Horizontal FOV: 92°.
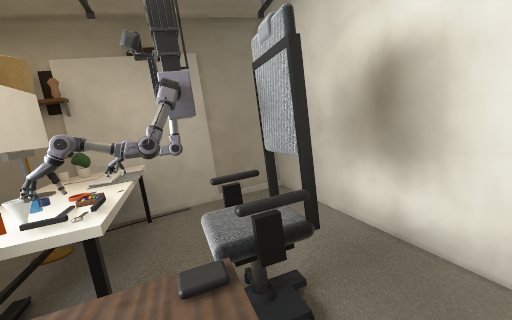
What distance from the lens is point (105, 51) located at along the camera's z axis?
3.094m

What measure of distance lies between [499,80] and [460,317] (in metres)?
1.199

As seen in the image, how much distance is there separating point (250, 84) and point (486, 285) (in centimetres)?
331.3

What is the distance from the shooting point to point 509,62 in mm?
1189

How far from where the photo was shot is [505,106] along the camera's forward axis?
4.042 feet

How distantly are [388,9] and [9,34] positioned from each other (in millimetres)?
3865

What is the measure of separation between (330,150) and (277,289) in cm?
162.1

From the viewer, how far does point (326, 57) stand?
8.015 feet

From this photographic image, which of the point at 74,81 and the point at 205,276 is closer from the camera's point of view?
the point at 205,276

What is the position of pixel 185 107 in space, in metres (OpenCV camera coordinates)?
(-0.406, -0.302, 1.419)

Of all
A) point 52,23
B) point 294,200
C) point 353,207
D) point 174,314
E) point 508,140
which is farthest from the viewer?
point 52,23

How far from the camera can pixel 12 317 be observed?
160.6cm

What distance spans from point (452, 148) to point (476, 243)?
58.2 centimetres

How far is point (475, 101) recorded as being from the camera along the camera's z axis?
1.346 m

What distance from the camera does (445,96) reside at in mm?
1484

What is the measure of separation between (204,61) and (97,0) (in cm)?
133.0

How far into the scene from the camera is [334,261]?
1819 mm

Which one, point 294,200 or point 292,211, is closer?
point 294,200

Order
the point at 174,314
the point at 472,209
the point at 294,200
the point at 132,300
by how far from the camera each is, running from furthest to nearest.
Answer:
the point at 472,209, the point at 294,200, the point at 132,300, the point at 174,314

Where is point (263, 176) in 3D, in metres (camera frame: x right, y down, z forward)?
(0.121, 0.267, 3.988)

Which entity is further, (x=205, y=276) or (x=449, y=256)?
(x=449, y=256)

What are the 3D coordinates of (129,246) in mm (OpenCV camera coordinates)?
(-1310, 896, 2554)

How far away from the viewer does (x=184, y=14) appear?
3.267m
